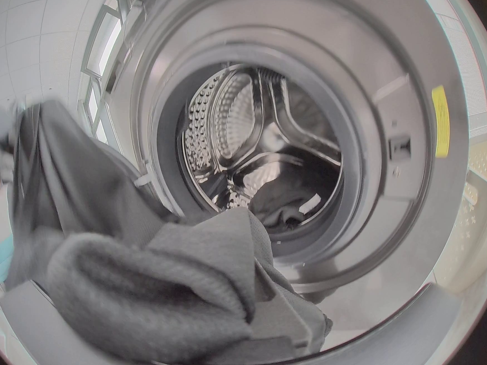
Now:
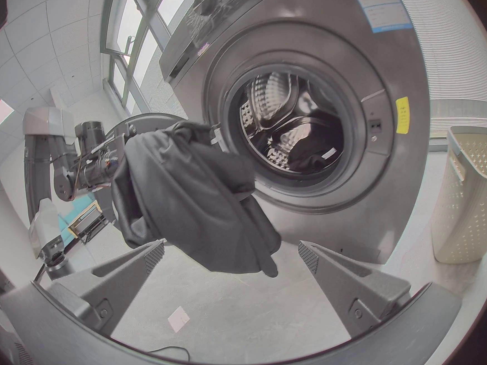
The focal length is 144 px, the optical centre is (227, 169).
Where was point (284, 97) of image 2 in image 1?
[248, 129]
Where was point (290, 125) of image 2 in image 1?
[255, 164]
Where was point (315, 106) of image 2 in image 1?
[284, 141]
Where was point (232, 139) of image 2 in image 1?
[165, 178]
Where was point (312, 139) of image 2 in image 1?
[281, 181]
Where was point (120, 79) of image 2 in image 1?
[93, 103]
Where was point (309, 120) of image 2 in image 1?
[277, 158]
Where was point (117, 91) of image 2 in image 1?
[89, 116]
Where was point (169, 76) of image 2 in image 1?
[106, 92]
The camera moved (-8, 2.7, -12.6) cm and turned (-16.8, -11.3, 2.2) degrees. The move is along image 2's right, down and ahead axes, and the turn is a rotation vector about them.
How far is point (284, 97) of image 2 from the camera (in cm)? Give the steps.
Same point in image 1: (248, 129)
Lens distortion: too large to triangulate
Depth ≈ 49.1 cm
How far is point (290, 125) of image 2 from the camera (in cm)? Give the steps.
Same point in image 1: (255, 164)
Lens distortion: small
With the camera's turn undone = (255, 164) rotated by (16.8, 11.3, -2.2) degrees = (288, 116)
Parallax in y = 116 - 125 = -9 px, too small to triangulate
Depth ≈ 54.8 cm
